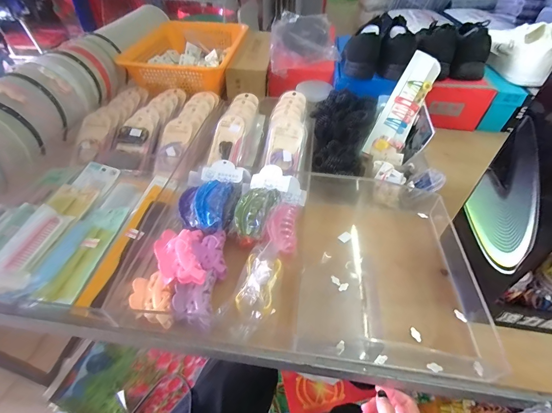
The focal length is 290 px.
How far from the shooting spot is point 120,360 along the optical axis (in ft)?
2.857

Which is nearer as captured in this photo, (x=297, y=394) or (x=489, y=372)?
(x=489, y=372)

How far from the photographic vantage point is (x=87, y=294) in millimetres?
386

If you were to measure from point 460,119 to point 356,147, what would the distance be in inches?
13.64

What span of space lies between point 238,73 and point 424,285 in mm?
657

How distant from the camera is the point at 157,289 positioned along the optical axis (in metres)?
0.386

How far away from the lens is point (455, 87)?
2.306 ft

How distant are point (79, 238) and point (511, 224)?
590 mm

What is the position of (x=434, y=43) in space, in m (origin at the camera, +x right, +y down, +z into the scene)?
(0.401, -0.412, 0.722)

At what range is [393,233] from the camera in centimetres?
51.6

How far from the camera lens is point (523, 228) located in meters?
0.316

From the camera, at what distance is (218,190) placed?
0.488 m

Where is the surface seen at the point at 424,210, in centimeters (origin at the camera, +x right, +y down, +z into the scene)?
(28.3, 0.8, 54.4)

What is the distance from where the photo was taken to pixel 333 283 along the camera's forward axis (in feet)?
1.410

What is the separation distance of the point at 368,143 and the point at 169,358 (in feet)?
2.754

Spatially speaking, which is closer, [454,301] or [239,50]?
[454,301]

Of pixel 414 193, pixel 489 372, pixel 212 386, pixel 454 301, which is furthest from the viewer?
pixel 414 193

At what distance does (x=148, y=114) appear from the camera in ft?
2.157

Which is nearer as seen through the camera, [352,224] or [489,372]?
[489,372]

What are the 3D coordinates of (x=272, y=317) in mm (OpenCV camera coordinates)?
(-4, 153, 393)

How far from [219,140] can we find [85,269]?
1.067 ft

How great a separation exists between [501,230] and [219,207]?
384 mm

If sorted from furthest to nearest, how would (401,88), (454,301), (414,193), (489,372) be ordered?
1. (401,88)
2. (414,193)
3. (454,301)
4. (489,372)
